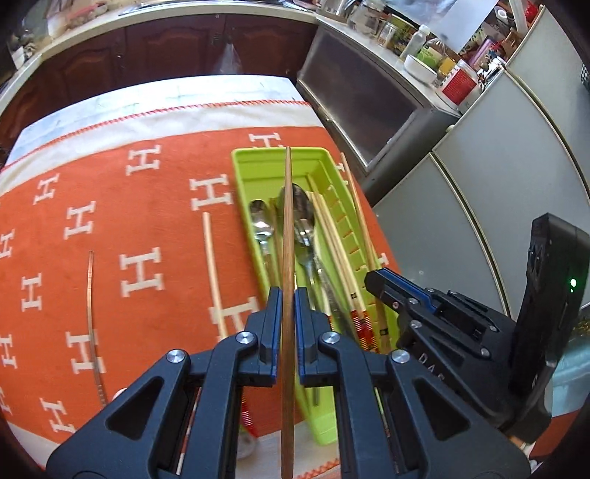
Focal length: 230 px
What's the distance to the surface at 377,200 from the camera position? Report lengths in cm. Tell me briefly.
Around 83.7 cm.
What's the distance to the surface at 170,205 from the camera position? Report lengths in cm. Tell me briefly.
Around 23.0 cm.
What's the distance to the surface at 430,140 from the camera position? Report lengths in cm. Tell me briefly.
Around 53.6 cm.
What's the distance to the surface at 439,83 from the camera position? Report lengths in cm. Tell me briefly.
Around 49.8 cm.
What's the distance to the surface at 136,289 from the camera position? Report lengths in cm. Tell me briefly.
Around 18.2 cm.
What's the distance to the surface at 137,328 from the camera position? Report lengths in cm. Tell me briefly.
Around 16.6 cm.
